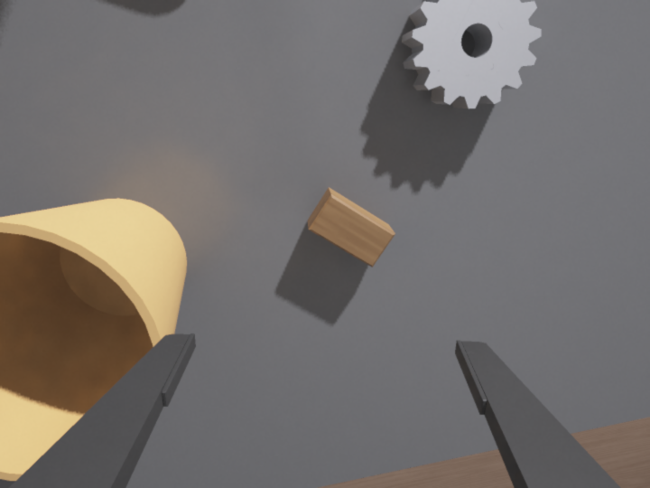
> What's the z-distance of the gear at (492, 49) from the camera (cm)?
21.0 centimeters
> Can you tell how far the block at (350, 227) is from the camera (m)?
0.231 meters
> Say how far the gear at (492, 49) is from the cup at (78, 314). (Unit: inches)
9.0 inches
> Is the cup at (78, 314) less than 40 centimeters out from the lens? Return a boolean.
true
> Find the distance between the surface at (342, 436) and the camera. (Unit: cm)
28.9 centimeters
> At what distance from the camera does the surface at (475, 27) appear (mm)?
216 millimeters
